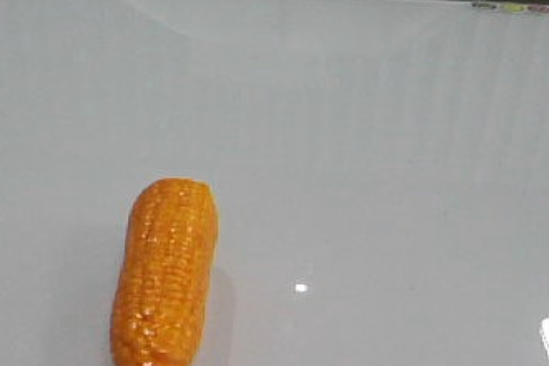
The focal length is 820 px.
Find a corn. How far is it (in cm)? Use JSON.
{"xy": [163, 290], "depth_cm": 34.2}
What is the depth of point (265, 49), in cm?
70.8
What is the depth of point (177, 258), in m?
0.358
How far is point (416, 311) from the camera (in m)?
0.401
